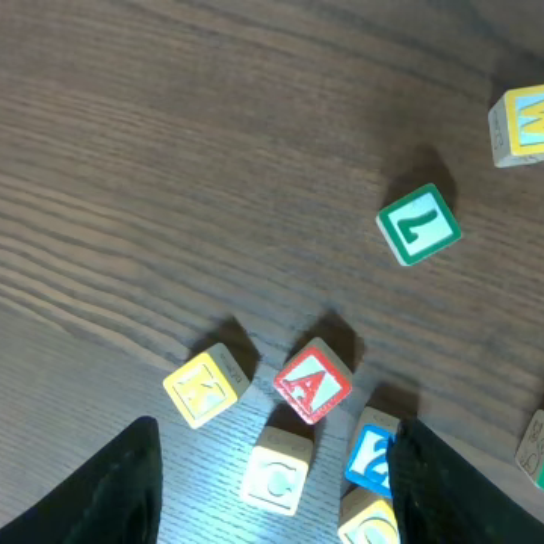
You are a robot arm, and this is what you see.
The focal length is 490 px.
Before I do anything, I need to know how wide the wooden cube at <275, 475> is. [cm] ~3.0 centimetres
